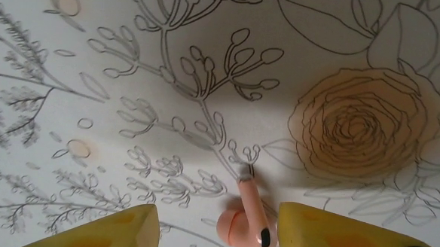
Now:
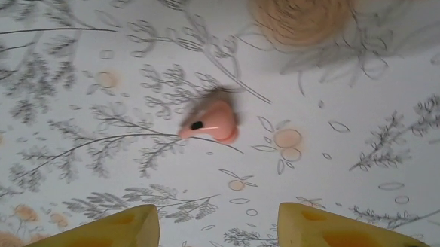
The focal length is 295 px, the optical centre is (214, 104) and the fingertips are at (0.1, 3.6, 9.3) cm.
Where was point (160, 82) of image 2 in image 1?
[150, 168]
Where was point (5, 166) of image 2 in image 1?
out of view
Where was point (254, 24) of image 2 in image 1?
[288, 139]
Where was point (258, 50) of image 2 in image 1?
[285, 166]
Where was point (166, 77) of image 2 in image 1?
[159, 165]
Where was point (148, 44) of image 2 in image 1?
[143, 126]
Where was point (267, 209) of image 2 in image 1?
out of view
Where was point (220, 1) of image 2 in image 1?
[252, 104]
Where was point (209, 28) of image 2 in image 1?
[229, 130]
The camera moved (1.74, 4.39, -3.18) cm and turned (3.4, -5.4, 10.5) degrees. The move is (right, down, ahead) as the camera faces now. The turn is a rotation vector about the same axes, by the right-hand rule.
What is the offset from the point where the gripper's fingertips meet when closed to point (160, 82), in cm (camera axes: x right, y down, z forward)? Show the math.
In image 1: (150, 168)
Lens distortion: small
Corrected for the turn = (150, 168) rotated by (-3.4, 5.4, -10.5) degrees = (192, 194)
Shift in y = 194 - 82 = 112 px
Pixels from centre = 194 - 104 = 90 px
Depth = (focal length × move down - pixels from centre × move ahead) / shift = (295 × 4.39 - 90 × (-3.18)) / 112 = (1295.05 - (-286.2)) / 112 = 1581.25 / 112 = 14.1 cm
Right of the camera = (x - centre x) × depth / focal length = (160 - 214) × 14.1 / 295 = -2.6 cm
Down from the camera = (y - centre y) × depth / focal length = (82 - 104) × 14.1 / 295 = -1.1 cm
Offset = (right, down, depth) - fingertips = (-2.6, -1.1, 14.1) - (0.1, 3.6, 9.3) = (-2.7, -4.7, 4.8) cm
Between the fingers? no
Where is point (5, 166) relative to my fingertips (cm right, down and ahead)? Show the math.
In image 1: out of view, so can't triangulate
Depth by eye ≈ 19.3 cm
Right of the camera ≈ -13.9 cm
Down from the camera ≈ 4.1 cm
Offset = (right, down, depth) - fingertips = (-13.9, 4.1, 19.3) - (0.1, 3.6, 9.3) = (-14.0, 0.5, 10.0) cm
Between the fingers? no
